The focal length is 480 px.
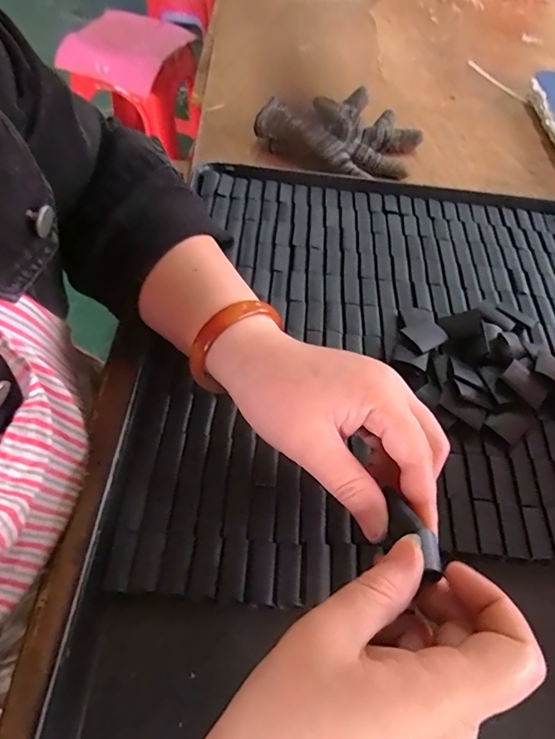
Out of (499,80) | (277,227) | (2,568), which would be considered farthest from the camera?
(499,80)

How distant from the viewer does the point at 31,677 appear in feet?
0.816

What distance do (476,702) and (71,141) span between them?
1.150 feet

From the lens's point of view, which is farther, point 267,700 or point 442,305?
point 442,305

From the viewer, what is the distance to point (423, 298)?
0.401m

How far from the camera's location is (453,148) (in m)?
0.585

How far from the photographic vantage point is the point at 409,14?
33.86 inches

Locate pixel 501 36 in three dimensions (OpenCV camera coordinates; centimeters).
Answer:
(38.1, -56.7, 81.3)

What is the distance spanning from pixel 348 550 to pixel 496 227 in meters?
0.359

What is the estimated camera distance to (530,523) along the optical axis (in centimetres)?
29.3

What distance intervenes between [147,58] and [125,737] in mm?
1565

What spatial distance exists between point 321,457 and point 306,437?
0.012m

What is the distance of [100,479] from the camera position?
0.317 meters

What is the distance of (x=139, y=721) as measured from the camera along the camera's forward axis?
0.230m

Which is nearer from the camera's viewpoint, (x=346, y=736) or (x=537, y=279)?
(x=346, y=736)

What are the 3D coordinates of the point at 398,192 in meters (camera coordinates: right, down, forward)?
(0.123, -0.181, 0.488)

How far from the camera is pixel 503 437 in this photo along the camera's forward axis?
0.322 metres

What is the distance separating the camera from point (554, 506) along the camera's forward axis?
0.299m

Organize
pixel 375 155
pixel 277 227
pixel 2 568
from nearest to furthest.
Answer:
pixel 2 568
pixel 277 227
pixel 375 155

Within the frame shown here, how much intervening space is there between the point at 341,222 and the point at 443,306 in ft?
0.423

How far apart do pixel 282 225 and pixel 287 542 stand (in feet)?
0.938

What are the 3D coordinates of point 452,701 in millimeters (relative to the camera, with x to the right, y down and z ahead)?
(56, 106, 152)

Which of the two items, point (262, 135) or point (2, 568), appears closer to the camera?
point (2, 568)
